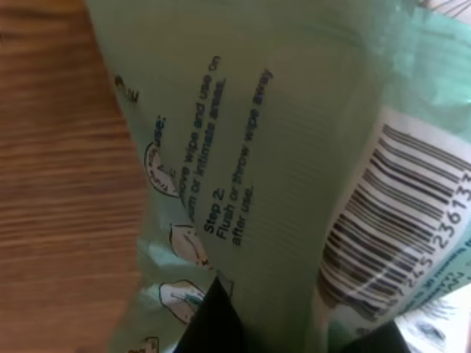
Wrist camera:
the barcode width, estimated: 15 mm
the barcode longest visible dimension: 26 mm
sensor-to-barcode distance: 59 mm
